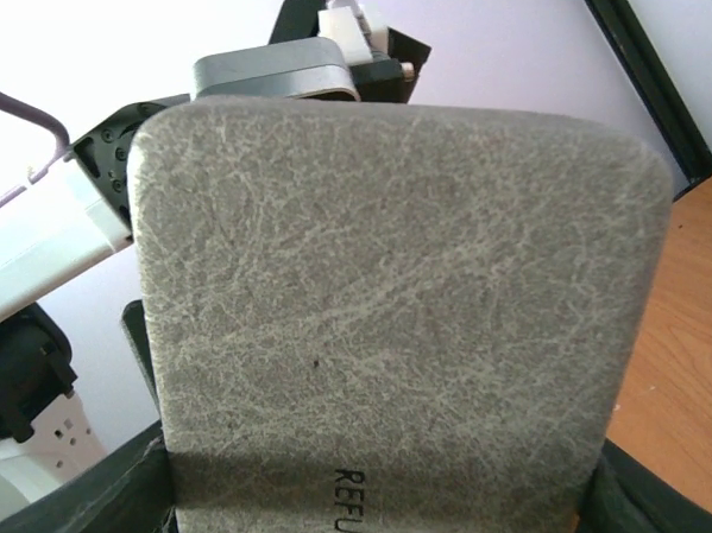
Straight-line distance, point <33, 209> to point <497, 374>?
(A) 73.5 centimeters
(B) 28.1 centimeters
(C) 118.9 centimeters
(D) 45.4 centimeters
B
In this photo, does point <33, 209> lie less than 10 centimeters from the point the shot was taken from?
(A) No
(B) Yes
A
How far do you reckon point <227, 337> is from point <313, 27>?
(A) 10.4 centimeters
(B) 17.2 centimeters
B
In three-dimensional space, how far apart are point <511, 478> and point <691, 183>?
(A) 72.4 centimeters
(B) 25.8 centimeters
(C) 15.4 centimeters
(D) 43.2 centimeters
A
Distance from camera: which is greater, point <691, 183> or point <227, 337>?
(A) point <691, 183>
(B) point <227, 337>
A
Depth to point <511, 478>, please.
(A) 12.6 centimeters
(B) 6.9 centimeters
(C) 2.1 centimeters
(D) 3.8 centimeters
B
